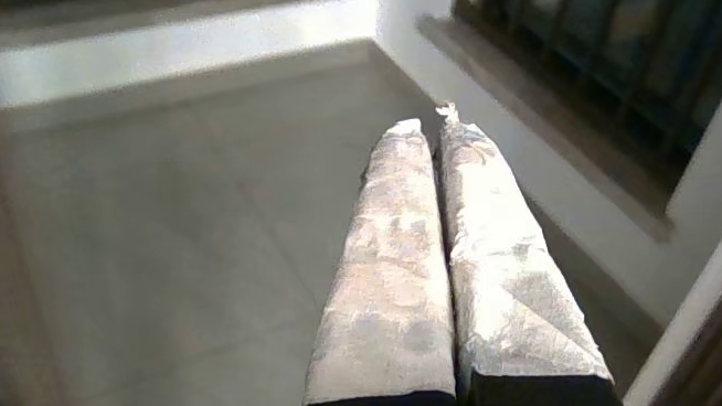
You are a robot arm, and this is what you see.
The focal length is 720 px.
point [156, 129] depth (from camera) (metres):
2.01
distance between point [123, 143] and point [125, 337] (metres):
0.64
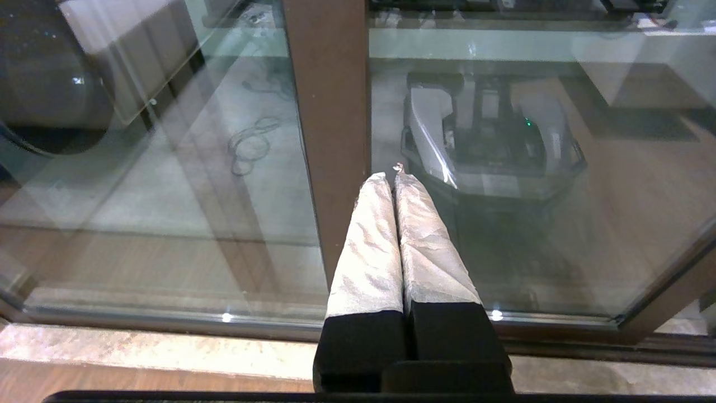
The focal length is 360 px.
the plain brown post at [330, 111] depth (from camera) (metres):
0.36
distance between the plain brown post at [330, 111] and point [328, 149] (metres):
0.05
